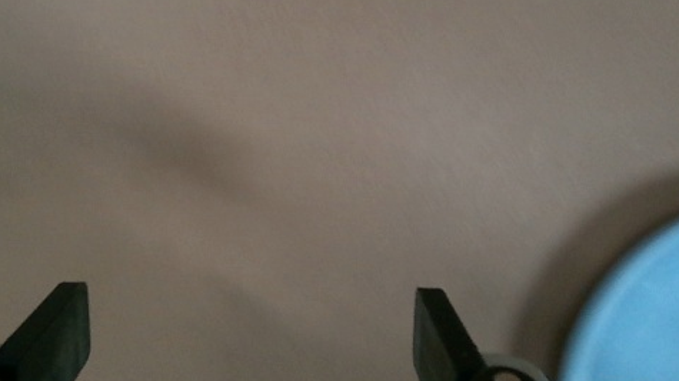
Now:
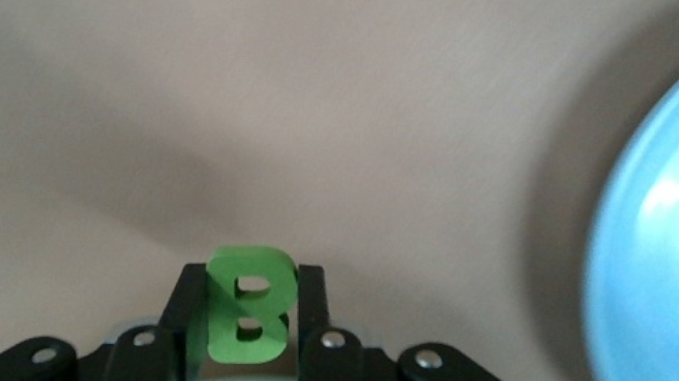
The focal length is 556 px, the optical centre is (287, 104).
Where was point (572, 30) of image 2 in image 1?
[540, 208]
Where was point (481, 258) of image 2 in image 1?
hidden
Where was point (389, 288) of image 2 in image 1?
out of view
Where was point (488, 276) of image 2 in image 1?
out of view
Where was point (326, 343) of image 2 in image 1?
on the gripper
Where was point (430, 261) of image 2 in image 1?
out of view
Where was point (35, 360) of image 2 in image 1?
on the gripper
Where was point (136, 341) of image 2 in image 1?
on the gripper
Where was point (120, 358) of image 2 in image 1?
on the gripper
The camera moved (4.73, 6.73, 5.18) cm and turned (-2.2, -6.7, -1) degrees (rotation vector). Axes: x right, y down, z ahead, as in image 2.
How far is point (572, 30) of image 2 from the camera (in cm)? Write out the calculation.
In image 1: (540, 208)
Lens distortion: small
Without the rotation = (540, 208) rotated by (2.2, 6.7, 1) degrees = (619, 197)
Shift in y = 197 − 30 = 167 px
Pixels from centre = 197 − 104 = 93 px
Depth = (focal length × move down − pixels from centre × move ahead) / shift = (556 × 6.73 − 93 × 5.18) / 167 = (3741.88 − 481.74) / 167 = 3260.14 / 167 = 19.5 cm
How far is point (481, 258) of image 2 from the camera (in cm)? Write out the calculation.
In image 1: hidden, so can't triangulate
Estimated depth ≈ 20.6 cm
